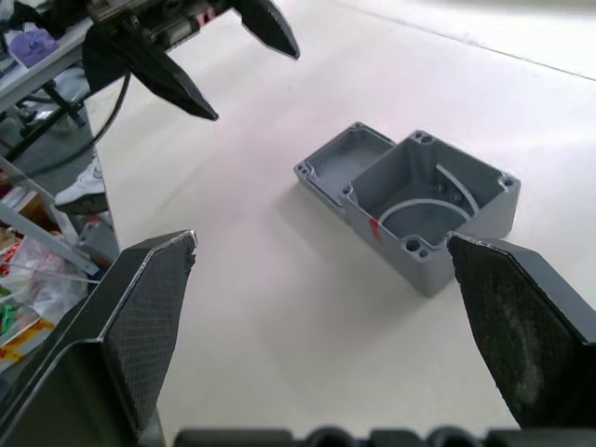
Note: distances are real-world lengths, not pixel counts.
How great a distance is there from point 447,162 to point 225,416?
0.20 metres

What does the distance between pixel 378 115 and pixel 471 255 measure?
0.25 metres

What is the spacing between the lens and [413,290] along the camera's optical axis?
21.4 centimetres

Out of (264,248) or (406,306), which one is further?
(264,248)

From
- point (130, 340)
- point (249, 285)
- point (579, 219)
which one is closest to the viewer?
point (130, 340)

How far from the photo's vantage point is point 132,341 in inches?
2.59

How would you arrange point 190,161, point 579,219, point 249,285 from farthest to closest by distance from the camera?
1. point 190,161
2. point 249,285
3. point 579,219

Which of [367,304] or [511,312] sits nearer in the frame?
[511,312]

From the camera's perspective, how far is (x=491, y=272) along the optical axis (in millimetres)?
82

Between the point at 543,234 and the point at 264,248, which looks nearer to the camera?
the point at 543,234

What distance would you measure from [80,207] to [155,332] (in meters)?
1.12

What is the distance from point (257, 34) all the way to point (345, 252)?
16.1 centimetres

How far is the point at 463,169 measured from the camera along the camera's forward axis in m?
0.21

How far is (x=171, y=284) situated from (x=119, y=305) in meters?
0.02

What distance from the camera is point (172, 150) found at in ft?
1.37

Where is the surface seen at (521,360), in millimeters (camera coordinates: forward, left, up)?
(70, -44, -27)

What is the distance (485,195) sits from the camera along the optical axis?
8.24 inches

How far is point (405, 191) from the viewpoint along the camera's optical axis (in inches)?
9.84

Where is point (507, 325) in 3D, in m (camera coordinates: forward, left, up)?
(0.075, -0.044, -0.022)

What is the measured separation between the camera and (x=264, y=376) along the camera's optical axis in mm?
214

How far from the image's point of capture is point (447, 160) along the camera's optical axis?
0.730 feet

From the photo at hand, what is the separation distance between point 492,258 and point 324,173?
222 millimetres

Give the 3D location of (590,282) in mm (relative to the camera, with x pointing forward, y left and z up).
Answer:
(178, -145, -30)
